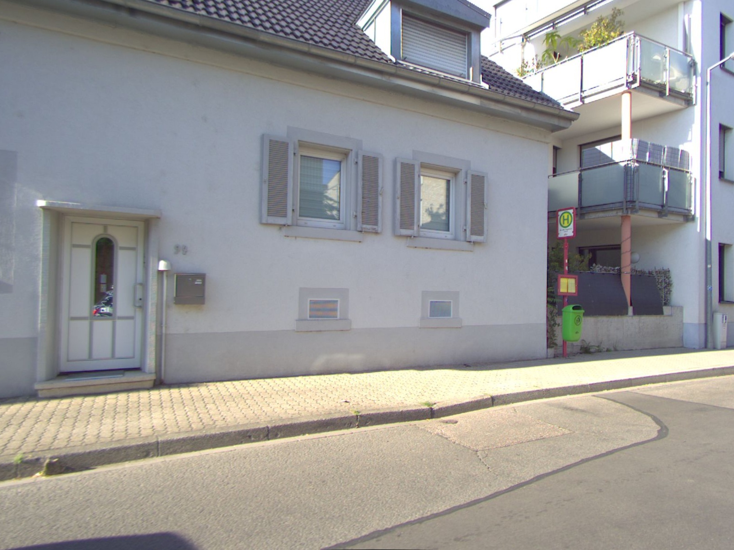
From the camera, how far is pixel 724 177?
40.4ft

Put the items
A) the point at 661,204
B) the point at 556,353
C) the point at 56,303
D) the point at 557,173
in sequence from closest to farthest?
the point at 56,303, the point at 556,353, the point at 661,204, the point at 557,173

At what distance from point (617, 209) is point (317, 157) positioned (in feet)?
25.7

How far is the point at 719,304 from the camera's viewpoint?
40.0 ft

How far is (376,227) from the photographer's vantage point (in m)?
7.49

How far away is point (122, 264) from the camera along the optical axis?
20.1 feet

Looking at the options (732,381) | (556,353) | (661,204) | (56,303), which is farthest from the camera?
(661,204)

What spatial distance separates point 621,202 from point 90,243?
1086 centimetres

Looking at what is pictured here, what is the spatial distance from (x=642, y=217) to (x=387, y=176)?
8862 mm

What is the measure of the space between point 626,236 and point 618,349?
4984 mm

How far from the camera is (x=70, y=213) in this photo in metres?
5.89

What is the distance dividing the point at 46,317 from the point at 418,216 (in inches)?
220

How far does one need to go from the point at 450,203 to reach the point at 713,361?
6168 millimetres

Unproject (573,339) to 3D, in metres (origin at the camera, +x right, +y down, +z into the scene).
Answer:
(4.67, 1.41, 10.05)

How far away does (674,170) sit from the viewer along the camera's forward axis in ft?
37.4

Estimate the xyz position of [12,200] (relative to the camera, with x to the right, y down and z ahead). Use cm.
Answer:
(-416, -85, 544)

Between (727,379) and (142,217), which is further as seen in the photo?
(727,379)

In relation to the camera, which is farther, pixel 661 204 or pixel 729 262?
pixel 729 262

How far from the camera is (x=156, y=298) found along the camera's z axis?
607cm

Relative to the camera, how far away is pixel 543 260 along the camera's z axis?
388 inches

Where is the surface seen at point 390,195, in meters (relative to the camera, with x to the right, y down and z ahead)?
(0.39, -1.27, 7.53)

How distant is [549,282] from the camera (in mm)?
9961

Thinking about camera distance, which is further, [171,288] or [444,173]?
[444,173]
